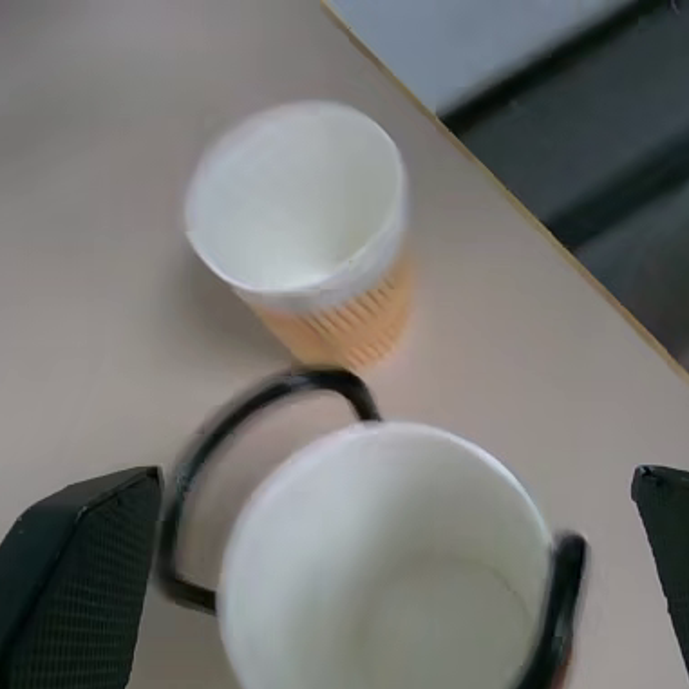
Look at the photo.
- what is distance of the cup @ 297,198 to the camera
Measure in inches. Just the number.
= 10.2
- Let's figure out how wide the cup @ 297,198 is. Measure in inches. Just the number.
= 3.6
